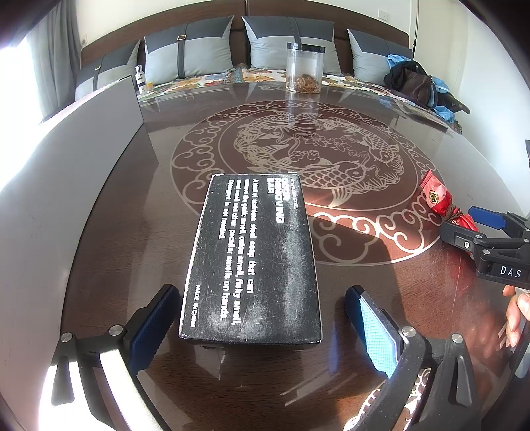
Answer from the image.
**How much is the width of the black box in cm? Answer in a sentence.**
The span of the black box from edge to edge is 5.7cm.

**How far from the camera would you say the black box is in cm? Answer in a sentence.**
The image puts the black box at a depth of 8.5cm.

